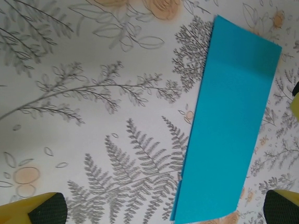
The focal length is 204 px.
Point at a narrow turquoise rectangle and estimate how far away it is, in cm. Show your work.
Position in the image: (229, 126)
Edge pixels: (207, 220), (248, 31)
Size in pixels = sqrt((248 - 207)**2 + (220 - 31)**2) = 193 px
True size ~ 19.9 cm
Depth = focal length * true size / size in pixels = 204 * 19.9 / 193 = 21.0 cm
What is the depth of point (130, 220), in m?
0.17
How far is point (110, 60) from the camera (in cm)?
13.1
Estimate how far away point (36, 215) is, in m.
0.07
